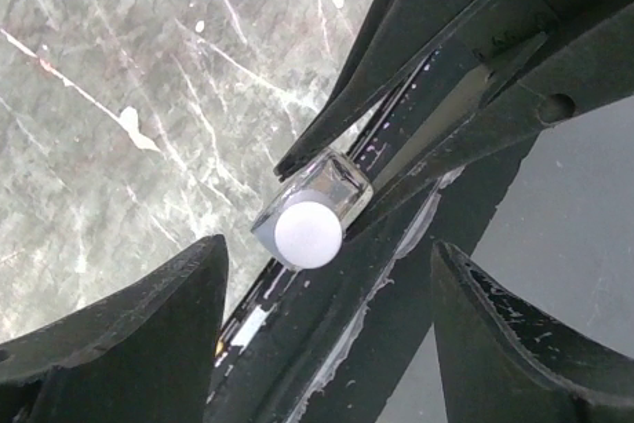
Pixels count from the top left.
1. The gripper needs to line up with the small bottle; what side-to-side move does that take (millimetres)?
left by 6mm
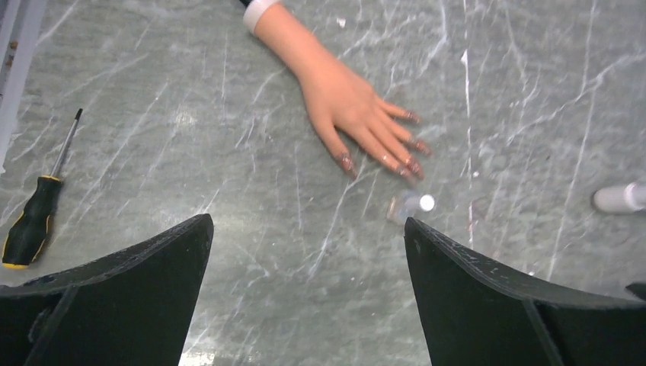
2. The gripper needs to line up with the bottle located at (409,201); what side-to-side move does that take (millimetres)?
right by 108mm
